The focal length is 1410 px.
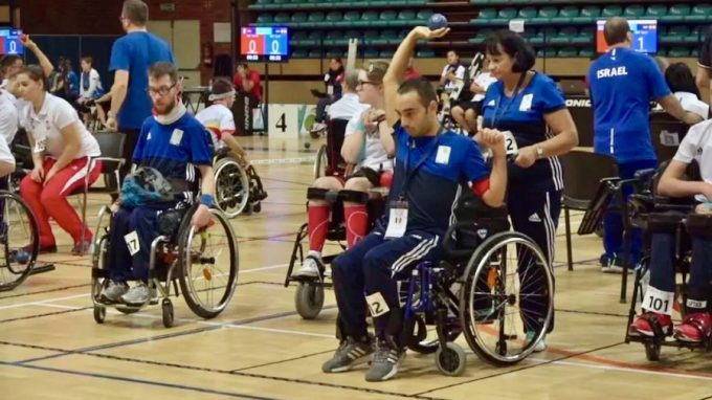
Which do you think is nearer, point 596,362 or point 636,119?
point 596,362

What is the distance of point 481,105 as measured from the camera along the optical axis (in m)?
6.34

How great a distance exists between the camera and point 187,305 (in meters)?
6.27

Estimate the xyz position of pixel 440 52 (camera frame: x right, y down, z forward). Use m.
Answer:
(1.37, -2.39, 22.88)

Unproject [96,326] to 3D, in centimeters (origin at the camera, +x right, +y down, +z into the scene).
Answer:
(-114, 55, 618)

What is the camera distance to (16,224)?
8.46m

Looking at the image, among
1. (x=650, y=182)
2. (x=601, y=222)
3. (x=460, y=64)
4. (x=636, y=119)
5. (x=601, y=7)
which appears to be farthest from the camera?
(x=601, y=7)

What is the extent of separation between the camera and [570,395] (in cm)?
464

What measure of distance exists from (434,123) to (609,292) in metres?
2.36

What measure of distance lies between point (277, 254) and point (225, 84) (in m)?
2.17

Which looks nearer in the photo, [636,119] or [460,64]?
[636,119]

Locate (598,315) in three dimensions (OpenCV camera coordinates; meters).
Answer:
(1.10, 0.52, 6.36)

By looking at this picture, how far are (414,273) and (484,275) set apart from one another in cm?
32

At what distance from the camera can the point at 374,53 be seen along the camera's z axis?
2323 centimetres

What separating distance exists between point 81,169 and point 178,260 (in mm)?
2673

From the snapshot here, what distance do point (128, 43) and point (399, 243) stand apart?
3990 mm

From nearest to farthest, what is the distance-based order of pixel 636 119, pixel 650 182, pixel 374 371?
pixel 374 371
pixel 650 182
pixel 636 119

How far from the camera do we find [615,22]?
7.46 metres

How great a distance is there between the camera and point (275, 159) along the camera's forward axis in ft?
55.2

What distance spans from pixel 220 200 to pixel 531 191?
5454 mm

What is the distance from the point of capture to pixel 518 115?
5371mm

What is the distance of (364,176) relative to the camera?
622 centimetres

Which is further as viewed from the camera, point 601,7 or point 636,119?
point 601,7
